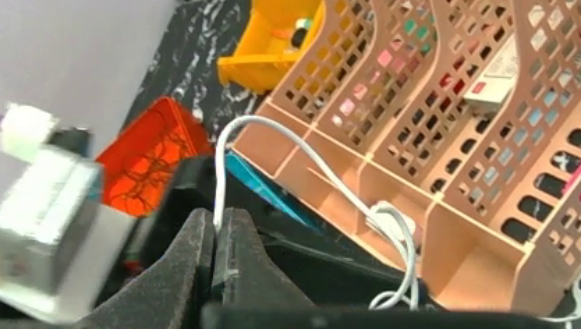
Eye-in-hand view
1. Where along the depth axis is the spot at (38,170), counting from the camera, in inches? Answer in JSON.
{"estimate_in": 8.3}
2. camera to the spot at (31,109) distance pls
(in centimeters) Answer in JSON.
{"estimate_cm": 22.9}
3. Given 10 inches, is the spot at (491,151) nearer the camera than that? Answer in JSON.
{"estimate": false}
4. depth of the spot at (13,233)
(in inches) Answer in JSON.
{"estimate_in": 7.8}
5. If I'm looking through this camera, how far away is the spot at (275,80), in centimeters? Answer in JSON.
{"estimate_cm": 74.1}
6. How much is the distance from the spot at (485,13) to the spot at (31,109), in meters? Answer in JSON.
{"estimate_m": 0.433}
